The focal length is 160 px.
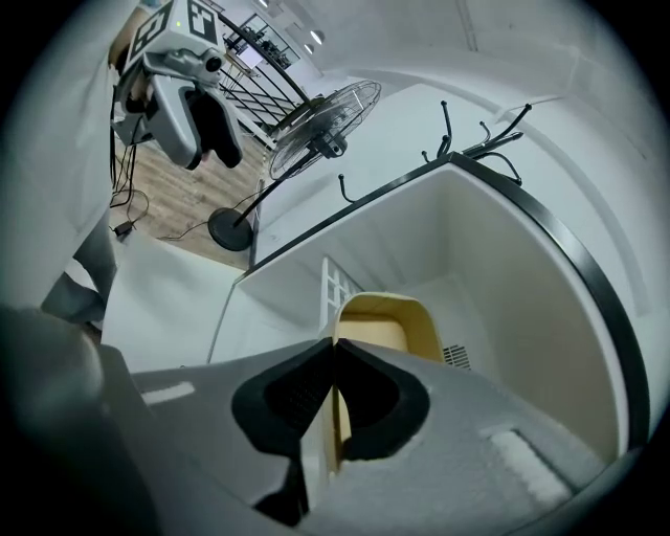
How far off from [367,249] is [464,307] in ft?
0.620

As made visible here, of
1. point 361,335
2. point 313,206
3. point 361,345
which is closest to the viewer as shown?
point 361,345

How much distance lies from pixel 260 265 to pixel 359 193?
2.381 ft

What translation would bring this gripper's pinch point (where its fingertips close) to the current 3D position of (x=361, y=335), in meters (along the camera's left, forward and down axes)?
(-0.033, 0.041, 0.019)

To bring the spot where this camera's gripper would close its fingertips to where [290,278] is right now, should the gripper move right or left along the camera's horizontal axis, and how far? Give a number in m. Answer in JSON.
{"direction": "left", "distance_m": 0.073}

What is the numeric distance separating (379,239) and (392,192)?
66 mm

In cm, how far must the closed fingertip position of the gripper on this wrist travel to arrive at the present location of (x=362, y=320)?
5.6

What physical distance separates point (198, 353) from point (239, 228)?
1228mm

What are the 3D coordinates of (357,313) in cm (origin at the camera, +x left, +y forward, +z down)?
(-2.2, 15.0, 5.0)

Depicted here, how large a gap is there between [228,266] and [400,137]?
1.137m

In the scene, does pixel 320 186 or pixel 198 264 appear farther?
pixel 320 186

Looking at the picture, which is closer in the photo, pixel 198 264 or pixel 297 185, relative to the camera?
pixel 198 264

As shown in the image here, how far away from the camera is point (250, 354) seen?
26.0cm

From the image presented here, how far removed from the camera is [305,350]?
8.7 centimetres

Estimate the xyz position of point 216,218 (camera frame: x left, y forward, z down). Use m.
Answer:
(0.952, 1.062, -0.356)

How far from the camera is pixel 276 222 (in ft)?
3.949

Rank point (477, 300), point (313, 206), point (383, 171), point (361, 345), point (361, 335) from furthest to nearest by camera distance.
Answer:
point (313, 206), point (383, 171), point (477, 300), point (361, 335), point (361, 345)

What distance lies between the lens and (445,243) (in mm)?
207

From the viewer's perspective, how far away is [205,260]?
30.3cm

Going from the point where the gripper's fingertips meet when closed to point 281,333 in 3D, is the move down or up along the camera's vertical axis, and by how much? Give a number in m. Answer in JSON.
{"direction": "down", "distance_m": 0.113}

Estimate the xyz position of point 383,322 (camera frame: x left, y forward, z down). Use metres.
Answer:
(-0.051, 0.156, 0.063)

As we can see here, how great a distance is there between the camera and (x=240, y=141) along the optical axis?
132 millimetres

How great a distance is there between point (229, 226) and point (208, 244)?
22.8cm

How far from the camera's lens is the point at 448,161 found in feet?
0.437

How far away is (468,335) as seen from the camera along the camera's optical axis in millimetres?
188

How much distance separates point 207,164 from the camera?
117.3 cm

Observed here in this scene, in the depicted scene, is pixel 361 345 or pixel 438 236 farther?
pixel 438 236
